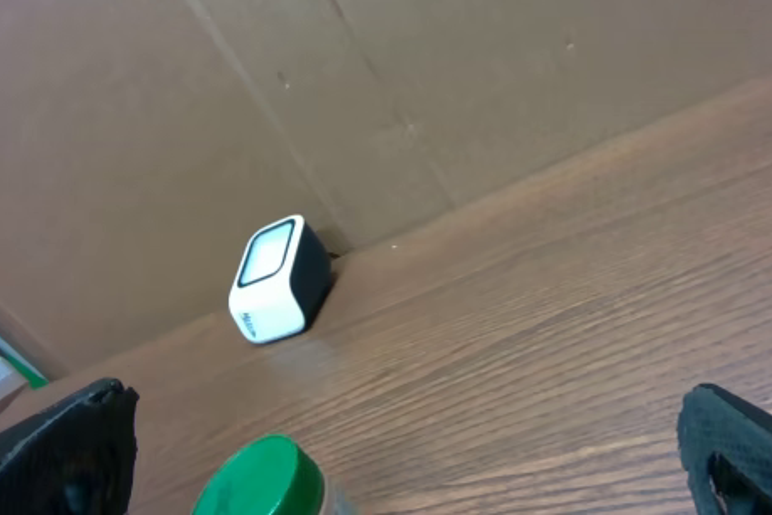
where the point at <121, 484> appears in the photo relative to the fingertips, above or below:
below
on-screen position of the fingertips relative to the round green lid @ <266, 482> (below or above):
above
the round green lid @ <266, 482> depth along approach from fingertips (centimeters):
12
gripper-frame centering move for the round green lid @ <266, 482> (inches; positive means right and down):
[-3, 7]
